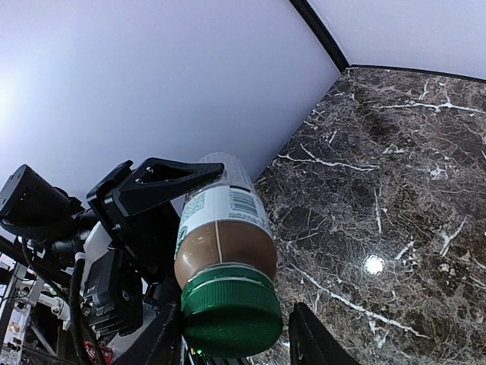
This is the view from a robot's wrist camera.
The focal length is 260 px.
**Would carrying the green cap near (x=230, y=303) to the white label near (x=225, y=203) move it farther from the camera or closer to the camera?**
farther

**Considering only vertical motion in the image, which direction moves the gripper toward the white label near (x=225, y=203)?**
up

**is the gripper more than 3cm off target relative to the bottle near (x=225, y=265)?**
No

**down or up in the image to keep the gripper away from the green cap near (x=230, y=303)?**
down

